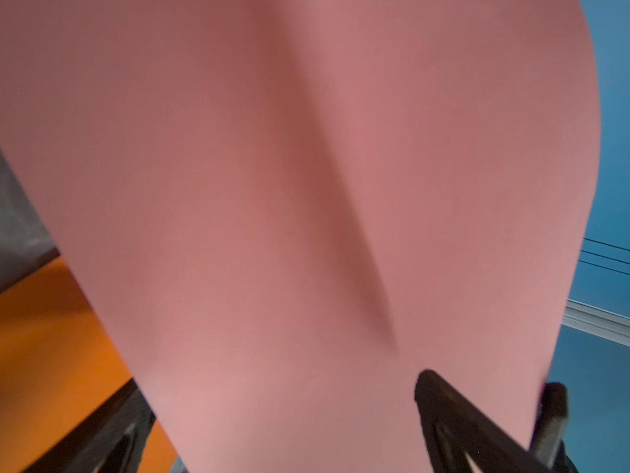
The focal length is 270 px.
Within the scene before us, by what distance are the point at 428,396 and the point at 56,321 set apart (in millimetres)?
127

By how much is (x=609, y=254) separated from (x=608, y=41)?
1.324ft

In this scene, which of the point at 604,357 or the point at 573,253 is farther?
the point at 604,357

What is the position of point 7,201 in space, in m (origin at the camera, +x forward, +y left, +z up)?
(0.060, 0.076, 0.008)

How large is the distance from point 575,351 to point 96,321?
89.4 centimetres

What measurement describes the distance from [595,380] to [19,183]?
3.096 ft

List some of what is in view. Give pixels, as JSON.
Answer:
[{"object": "pink paper", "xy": [265, 203]}]

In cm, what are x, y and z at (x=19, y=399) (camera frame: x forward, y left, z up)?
(7.6, 9.2, -4.7)

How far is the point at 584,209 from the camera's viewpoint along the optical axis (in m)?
0.122

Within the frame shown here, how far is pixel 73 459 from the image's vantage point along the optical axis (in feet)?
0.182

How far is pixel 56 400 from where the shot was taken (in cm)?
8.9

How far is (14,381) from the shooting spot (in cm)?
7.3

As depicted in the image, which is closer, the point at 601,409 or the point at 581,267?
the point at 581,267

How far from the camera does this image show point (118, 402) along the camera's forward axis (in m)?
0.072

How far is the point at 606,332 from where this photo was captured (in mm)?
672

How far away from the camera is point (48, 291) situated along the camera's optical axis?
0.076 metres

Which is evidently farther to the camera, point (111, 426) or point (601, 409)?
point (601, 409)

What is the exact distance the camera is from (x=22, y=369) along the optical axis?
7.4cm
